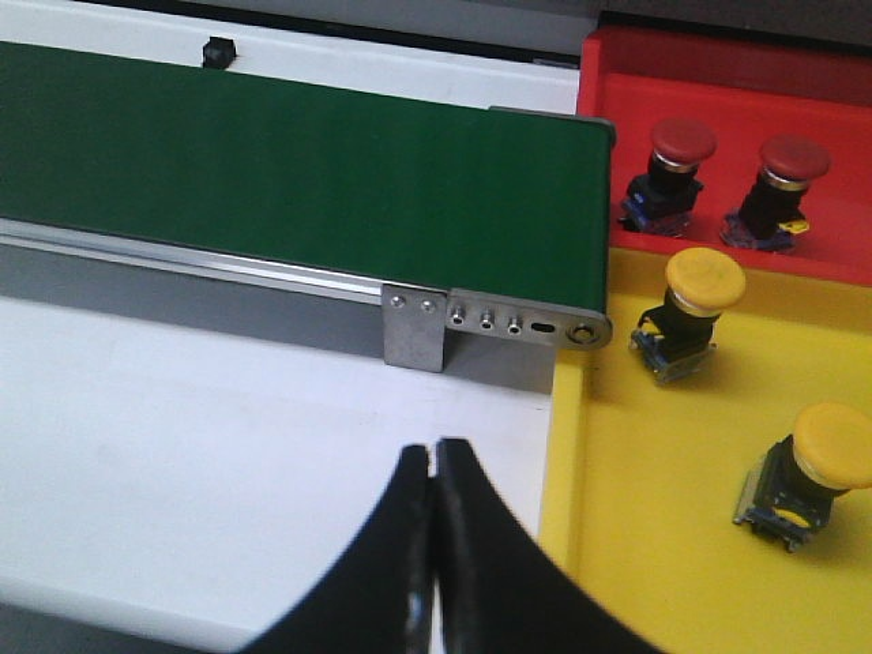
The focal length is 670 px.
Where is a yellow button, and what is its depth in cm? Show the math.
Pixel: (831, 432)
Endpoints: (832, 402), (832, 487)
Apparent size = 487 - 402 = 85 px
Physical size ≈ 3.6 cm
Distance from the camera = focal length * physical size / apparent size = 670 * 3.6 / 85 = 28.4 cm
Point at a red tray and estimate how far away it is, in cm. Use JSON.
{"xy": [755, 91], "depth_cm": 55.2}
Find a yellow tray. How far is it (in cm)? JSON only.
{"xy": [649, 459], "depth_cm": 34.7}
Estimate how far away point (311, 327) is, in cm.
39.6
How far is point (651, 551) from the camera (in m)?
0.319
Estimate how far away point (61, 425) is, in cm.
35.4
